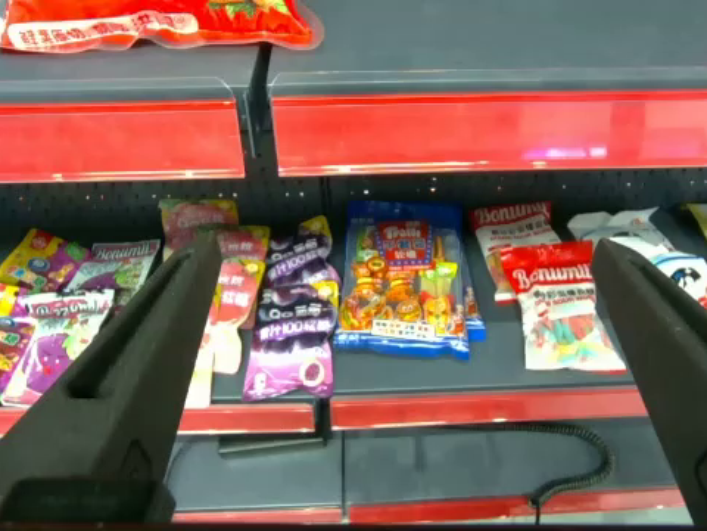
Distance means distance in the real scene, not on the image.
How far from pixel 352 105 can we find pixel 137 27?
5.03 inches

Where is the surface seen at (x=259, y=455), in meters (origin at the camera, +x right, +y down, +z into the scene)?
(-0.173, 0.357, 0.911)

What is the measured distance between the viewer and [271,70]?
241 millimetres

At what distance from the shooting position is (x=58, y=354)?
0.57 m

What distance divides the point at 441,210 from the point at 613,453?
0.59 meters

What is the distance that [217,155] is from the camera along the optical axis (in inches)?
10.19

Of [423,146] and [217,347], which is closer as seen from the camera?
[423,146]

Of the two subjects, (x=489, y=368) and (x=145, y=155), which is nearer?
(x=145, y=155)

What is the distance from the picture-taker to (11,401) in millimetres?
559

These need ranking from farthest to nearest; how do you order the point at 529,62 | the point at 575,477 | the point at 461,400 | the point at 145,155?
the point at 575,477 → the point at 461,400 → the point at 145,155 → the point at 529,62

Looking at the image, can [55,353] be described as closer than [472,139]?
No

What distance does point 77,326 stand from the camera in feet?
1.92

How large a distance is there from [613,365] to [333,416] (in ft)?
1.09

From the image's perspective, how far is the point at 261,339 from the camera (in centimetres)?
59.5

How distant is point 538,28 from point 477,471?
2.623 ft

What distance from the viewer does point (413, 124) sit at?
243mm

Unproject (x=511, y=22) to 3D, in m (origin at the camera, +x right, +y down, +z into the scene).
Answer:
(0.088, -0.133, 0.263)

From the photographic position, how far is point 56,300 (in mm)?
602

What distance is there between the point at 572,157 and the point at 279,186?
47.8 centimetres

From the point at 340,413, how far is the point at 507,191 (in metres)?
0.39

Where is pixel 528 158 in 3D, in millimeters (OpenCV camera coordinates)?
(93, -56, 251)

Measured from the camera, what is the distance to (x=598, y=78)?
0.747 feet

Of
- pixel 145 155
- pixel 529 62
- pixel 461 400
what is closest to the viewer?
pixel 529 62
